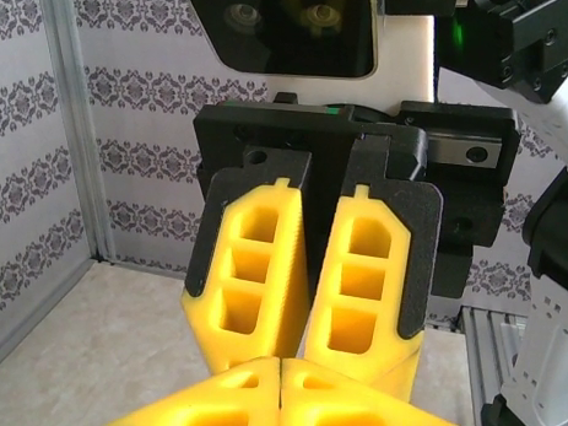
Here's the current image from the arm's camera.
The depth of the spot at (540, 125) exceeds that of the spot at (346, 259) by 167 mm.
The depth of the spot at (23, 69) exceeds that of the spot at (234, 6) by 636 mm.
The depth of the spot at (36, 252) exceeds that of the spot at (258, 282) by 715 mm.
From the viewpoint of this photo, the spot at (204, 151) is 159 mm away.
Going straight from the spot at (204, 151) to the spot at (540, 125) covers 222 mm.
